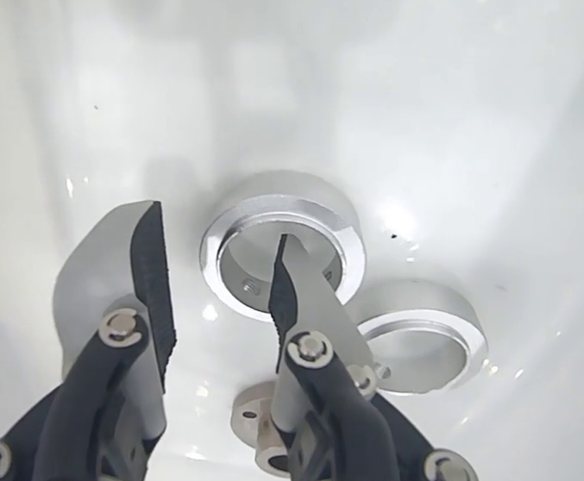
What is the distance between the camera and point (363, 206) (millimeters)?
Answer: About 131mm.
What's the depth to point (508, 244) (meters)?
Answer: 0.139m.
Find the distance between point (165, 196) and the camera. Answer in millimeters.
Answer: I'd estimate 130mm.
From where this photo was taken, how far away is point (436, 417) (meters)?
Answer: It's roughly 0.195m from the lens.
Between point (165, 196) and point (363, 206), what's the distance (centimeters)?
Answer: ~6.2cm
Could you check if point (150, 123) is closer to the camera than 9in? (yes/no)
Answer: yes
